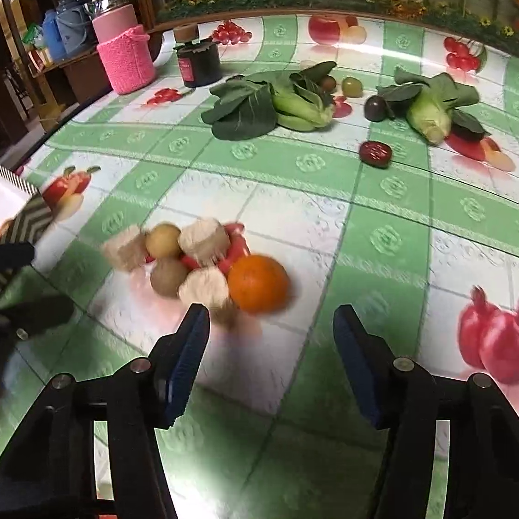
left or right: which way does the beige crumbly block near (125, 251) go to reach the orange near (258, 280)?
Right.
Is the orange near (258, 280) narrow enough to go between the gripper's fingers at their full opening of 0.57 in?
No.
